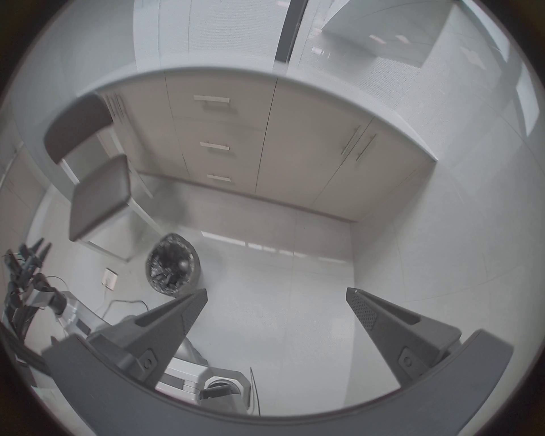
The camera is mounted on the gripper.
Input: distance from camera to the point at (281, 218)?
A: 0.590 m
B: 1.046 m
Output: B
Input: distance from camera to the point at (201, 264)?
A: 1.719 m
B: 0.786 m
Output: B
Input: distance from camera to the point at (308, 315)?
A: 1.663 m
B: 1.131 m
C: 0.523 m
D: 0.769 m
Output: D
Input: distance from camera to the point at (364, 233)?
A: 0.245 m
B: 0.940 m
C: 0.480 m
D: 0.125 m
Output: B
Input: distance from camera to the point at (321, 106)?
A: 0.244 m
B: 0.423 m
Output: B
